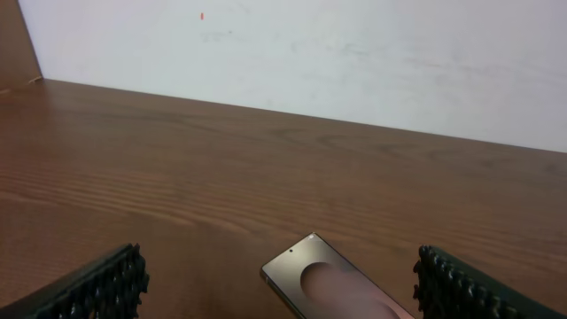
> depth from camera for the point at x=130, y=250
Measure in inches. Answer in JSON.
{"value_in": 3.5}
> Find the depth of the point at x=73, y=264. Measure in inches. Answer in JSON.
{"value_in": 10.2}
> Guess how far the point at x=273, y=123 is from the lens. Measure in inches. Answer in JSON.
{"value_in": 22.1}
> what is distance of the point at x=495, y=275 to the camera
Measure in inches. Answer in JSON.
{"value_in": 12.3}
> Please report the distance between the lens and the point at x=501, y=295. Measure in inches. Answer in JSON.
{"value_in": 2.6}
